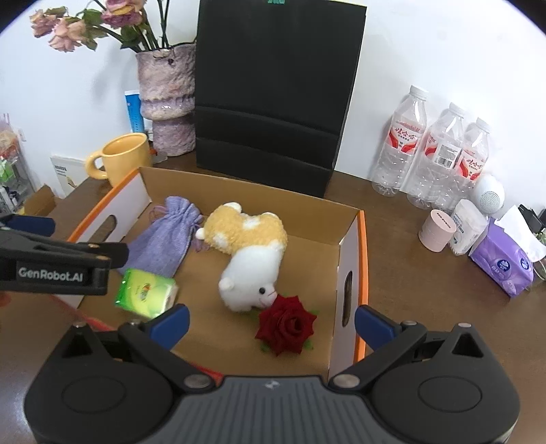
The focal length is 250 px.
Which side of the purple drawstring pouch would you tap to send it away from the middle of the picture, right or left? Right
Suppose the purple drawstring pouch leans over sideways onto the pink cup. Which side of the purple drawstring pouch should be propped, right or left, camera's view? Right
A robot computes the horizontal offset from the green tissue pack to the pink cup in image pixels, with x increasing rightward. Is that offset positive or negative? Positive
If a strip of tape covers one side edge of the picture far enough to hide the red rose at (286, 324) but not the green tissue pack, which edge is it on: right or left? Right
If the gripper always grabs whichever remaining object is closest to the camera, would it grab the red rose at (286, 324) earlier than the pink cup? Yes
